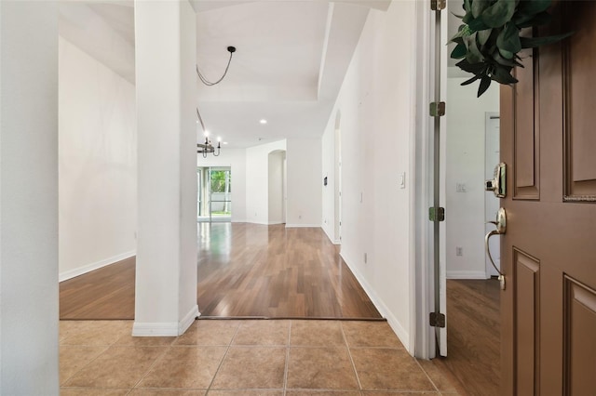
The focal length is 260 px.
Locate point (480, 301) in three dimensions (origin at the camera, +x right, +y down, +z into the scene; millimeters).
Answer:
(1723, 983, 2490)

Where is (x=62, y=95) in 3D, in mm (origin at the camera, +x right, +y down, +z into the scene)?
(-2814, -1232, 3148)

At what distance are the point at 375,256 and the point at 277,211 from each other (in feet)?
23.3

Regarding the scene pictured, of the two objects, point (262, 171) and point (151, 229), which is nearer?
point (151, 229)

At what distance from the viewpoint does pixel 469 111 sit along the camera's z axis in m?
3.21

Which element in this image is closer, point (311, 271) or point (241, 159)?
point (311, 271)

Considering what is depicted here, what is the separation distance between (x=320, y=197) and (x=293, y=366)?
6.81 meters

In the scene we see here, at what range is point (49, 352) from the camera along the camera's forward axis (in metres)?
0.76

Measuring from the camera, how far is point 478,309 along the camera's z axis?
91.4 inches

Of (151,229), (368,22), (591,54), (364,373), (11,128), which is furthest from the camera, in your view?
(368,22)

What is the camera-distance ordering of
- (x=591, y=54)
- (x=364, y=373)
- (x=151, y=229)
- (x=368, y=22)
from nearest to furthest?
(x=591, y=54) < (x=364, y=373) < (x=151, y=229) < (x=368, y=22)

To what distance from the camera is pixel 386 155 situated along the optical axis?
7.08 feet

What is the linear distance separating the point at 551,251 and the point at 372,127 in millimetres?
2112

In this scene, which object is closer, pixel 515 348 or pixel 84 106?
pixel 515 348

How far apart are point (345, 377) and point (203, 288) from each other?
1883 mm

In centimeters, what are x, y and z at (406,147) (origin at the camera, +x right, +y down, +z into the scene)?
(71, -33, 173)

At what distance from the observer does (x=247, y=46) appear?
3.69 m

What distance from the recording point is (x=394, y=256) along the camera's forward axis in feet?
6.44

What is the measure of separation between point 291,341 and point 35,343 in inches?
54.8

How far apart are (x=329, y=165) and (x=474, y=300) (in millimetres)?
4245

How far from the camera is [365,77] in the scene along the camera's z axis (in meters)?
2.81

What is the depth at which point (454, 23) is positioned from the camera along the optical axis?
248 centimetres

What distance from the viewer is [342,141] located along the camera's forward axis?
4355 millimetres
